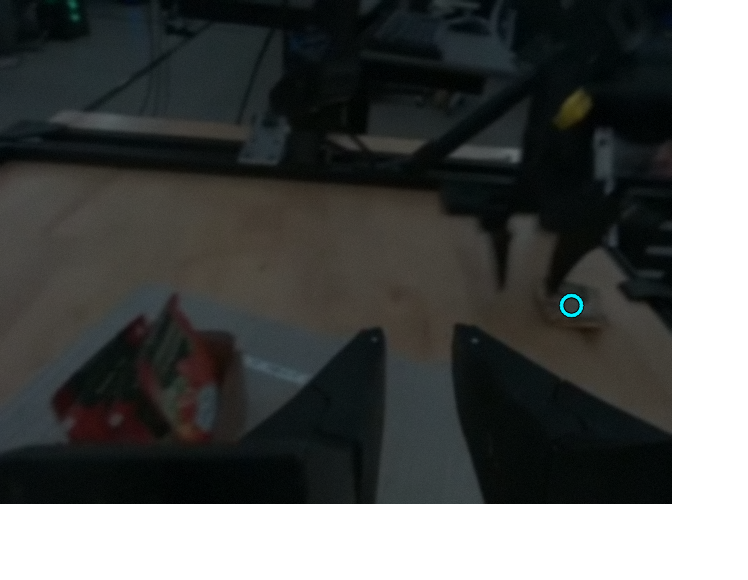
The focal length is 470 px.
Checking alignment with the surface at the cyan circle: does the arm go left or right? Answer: right
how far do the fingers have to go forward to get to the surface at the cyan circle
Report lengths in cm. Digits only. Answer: 29.9
